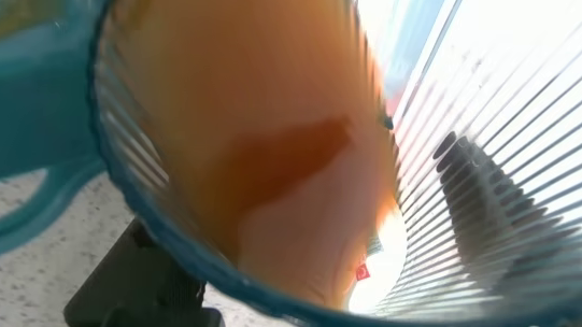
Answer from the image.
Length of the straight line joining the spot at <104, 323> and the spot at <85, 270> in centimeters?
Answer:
~17.3 centimeters
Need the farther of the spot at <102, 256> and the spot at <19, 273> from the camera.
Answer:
Probably the spot at <102, 256>.
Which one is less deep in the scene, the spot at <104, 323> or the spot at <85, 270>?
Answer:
the spot at <104, 323>
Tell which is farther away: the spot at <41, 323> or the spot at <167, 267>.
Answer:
It's the spot at <41, 323>.
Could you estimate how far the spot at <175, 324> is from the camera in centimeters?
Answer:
The depth is 6.5 centimeters.
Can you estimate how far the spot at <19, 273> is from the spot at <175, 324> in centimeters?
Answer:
My estimate is 16.6 centimeters.
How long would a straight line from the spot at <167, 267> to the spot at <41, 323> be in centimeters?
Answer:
About 17.3 centimeters, straight-line.
